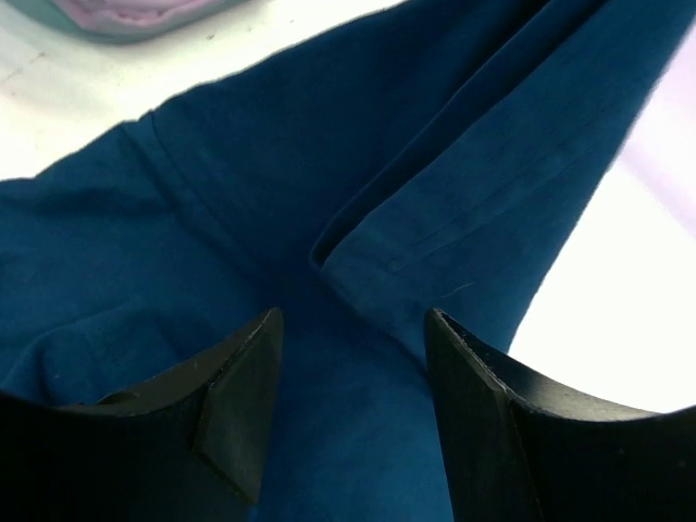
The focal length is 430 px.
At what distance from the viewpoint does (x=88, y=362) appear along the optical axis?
0.547ft

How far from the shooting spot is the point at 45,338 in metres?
0.163

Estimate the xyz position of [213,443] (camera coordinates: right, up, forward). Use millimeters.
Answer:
(-26, -32, 78)

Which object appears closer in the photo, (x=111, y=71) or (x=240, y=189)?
(x=240, y=189)

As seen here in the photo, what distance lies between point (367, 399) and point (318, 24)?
0.253 m

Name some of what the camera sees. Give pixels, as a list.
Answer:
- sleeve hem [372,303]

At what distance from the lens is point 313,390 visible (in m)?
0.202

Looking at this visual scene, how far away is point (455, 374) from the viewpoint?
104 millimetres

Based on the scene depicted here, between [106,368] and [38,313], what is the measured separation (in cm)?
3.5

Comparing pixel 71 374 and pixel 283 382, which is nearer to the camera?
pixel 71 374

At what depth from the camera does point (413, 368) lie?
224 mm

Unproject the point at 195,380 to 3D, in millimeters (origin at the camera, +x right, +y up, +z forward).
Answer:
(-32, -22, 84)

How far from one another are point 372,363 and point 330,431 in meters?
0.039

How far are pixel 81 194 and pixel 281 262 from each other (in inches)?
3.63

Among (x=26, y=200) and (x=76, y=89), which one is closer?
(x=26, y=200)

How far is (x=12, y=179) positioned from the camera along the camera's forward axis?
0.179 meters

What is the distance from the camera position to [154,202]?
0.199 metres

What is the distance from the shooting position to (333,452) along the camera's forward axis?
195 mm
